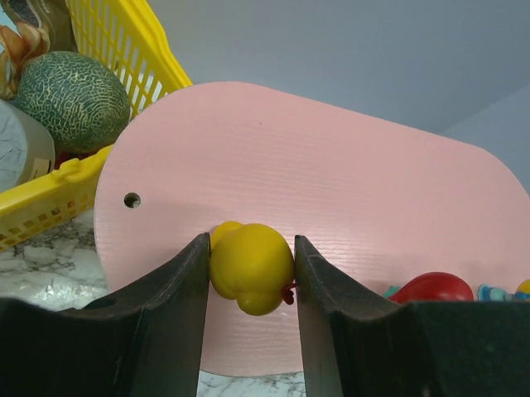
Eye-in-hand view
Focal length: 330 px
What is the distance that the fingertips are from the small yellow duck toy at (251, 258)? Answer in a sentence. From the fingertips, the distance to the small yellow duck toy at (251, 258) comes to 2.1 cm.
